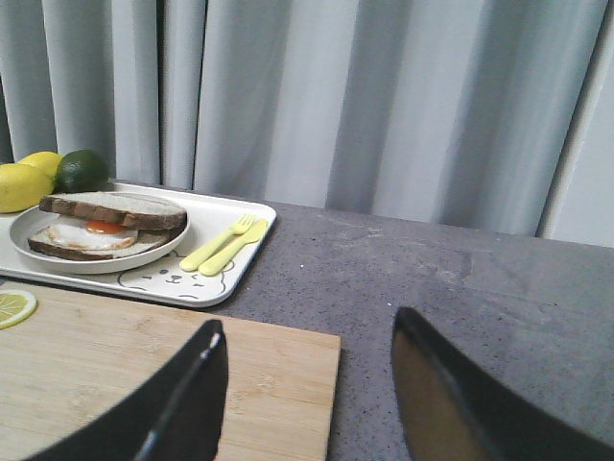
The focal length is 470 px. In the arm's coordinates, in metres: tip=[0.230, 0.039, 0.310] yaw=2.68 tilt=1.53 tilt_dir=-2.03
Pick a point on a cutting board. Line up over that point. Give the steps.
Cutting board: pixel (86, 350)
Going straight down, the gripper lands: below the image
Offset right in the image ≈ -0.171 m
Offset up in the image ≈ 0.216 m
Image right, in the arm's axes = (cos(yaw), sin(yaw)) = (cos(2.68), sin(2.68)) = (-0.895, 0.445)
Image up, in the arm's axes = (-sin(yaw), cos(yaw)) = (-0.445, -0.895)
Move = offset right × image right + offset up × image up = -0.171 × (-0.895, 0.445) + 0.216 × (-0.445, -0.895) = (0.057, -0.269) m
Goal = tip + move = (0.230, 0.039) + (0.057, -0.269) = (0.287, -0.230) m
Distance to move = √(0.057² + (-0.269)²) = 0.275 m
Lined up already (within 0.02 m)? 0.275 ≥ 0.02, so no
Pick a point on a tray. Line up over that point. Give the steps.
Tray: pixel (158, 280)
Going straight down, the gripper lands: below the image
Offset right in the image ≈ -0.155 m
Offset up in the image ≈ 0.350 m
Image right, in the arm's axes = (cos(yaw), sin(yaw)) = (cos(2.68), sin(2.68)) = (-0.895, 0.445)
Image up, in the arm's axes = (-sin(yaw), cos(yaw)) = (-0.445, -0.895)
Move = offset right × image right + offset up × image up = -0.155 × (-0.895, 0.445) + 0.350 × (-0.445, -0.895) = (-0.017, -0.382) m
Goal = tip + move = (0.230, 0.039) + (-0.017, -0.382) = (0.213, -0.343) m
Distance to move = √((-0.017)² + (-0.382)²) = 0.382 m
Lined up already (within 0.02 m)? 0.382 ≥ 0.02, so no
